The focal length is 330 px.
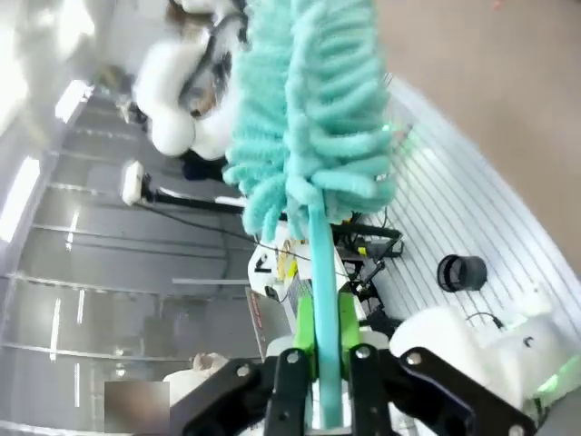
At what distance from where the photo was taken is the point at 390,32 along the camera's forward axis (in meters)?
0.775

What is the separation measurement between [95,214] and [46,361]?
1.615 metres

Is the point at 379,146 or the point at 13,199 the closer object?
the point at 379,146

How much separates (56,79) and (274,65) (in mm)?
3679

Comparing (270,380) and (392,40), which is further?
(392,40)

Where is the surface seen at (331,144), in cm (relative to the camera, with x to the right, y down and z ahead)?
(2.0, -3.3, 13.0)

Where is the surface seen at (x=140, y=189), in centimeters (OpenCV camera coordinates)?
(-21.7, -5.5, 46.8)

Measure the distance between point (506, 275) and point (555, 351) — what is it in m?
0.200

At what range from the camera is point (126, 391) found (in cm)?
107.9

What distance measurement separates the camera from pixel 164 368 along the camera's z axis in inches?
93.62

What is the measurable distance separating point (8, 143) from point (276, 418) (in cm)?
290.8

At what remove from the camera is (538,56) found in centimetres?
40.1

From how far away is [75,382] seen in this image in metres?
1.920

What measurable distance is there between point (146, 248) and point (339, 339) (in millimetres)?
3264

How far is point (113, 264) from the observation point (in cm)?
281.3

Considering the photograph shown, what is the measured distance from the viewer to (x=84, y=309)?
238.1 centimetres

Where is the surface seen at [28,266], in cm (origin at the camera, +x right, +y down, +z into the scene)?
(-227.6, 36.4, 231.3)

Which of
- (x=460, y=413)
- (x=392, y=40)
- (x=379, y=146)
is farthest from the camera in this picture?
(x=392, y=40)

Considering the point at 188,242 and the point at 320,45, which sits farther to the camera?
the point at 188,242

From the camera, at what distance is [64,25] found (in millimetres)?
2313

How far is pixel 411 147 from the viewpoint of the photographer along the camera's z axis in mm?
852

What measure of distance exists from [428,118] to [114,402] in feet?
4.705

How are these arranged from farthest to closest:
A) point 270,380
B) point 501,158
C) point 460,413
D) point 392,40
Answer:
point 392,40
point 501,158
point 270,380
point 460,413
